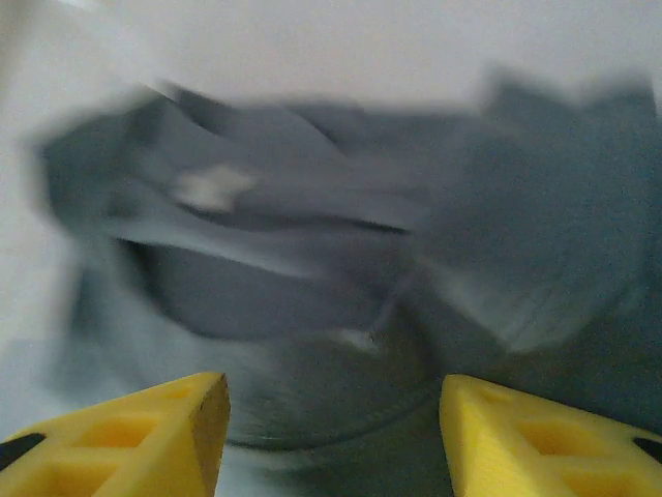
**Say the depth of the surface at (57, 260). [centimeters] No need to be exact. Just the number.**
32

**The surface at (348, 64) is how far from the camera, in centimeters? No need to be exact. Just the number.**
19

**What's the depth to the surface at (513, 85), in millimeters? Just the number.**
144

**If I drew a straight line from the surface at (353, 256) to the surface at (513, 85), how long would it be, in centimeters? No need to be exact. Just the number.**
8

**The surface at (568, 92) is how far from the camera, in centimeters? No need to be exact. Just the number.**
14

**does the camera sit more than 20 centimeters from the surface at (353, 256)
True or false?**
False

